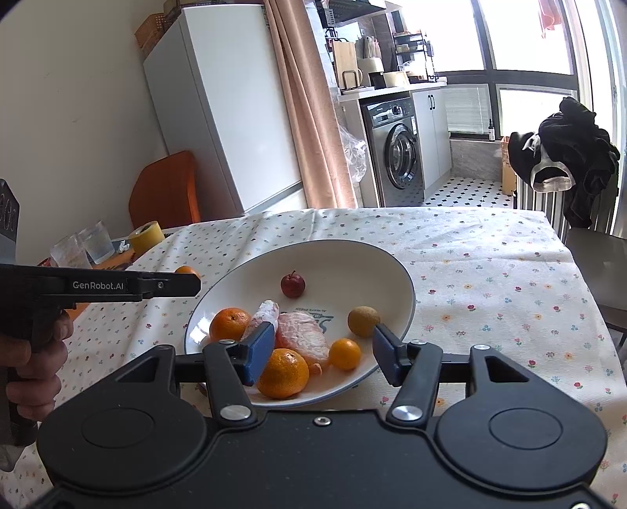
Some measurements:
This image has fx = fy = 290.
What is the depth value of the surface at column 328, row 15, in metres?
approx. 1.235 metres

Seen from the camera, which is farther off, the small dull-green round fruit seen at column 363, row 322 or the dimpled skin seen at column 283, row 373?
the small dull-green round fruit

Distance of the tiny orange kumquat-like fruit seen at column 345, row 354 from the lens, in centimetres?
approx. 20.8 centimetres

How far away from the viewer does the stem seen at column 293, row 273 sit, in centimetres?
approx. 31.3 centimetres

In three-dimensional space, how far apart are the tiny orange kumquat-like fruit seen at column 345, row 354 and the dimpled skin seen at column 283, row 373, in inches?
approx. 1.9 inches

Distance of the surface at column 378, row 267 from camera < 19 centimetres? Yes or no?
no

